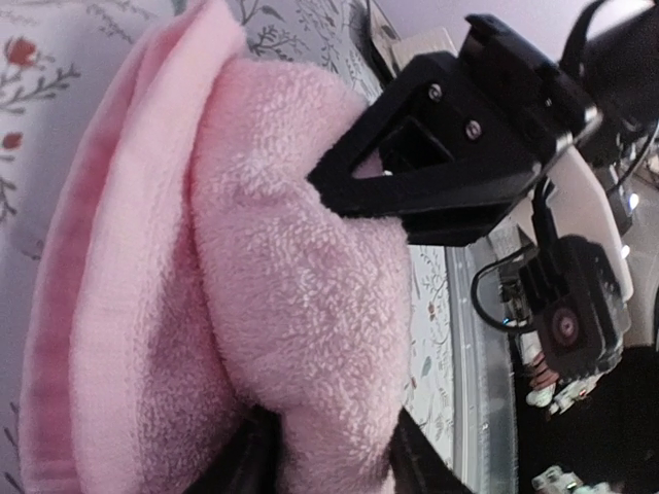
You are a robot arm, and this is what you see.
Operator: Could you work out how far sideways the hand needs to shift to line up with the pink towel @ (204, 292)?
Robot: left by 30 mm
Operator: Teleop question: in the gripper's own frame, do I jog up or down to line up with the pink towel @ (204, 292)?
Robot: up
